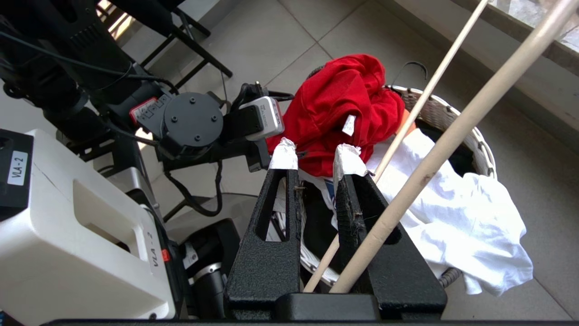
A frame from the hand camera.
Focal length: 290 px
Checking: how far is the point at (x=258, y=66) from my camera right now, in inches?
49.3 in.
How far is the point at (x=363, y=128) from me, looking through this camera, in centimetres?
43.5 cm.
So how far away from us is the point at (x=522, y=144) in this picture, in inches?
27.1 in.
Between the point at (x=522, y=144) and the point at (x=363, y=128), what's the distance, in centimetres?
50.6 cm.
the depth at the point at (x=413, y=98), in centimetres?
51.6 cm.
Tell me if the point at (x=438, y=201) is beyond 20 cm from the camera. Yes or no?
Yes.
